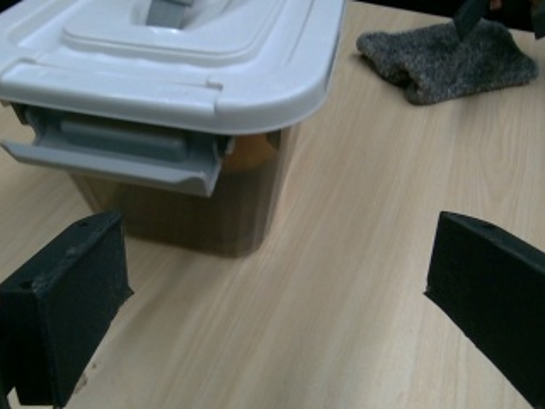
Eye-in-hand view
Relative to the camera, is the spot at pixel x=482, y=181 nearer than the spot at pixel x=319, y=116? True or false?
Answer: true
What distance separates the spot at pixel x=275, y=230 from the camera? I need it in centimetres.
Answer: 26.6 centimetres
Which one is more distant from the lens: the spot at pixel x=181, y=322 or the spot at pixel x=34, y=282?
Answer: the spot at pixel x=181, y=322
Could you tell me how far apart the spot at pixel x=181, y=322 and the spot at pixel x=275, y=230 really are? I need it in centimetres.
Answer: 9.1 centimetres
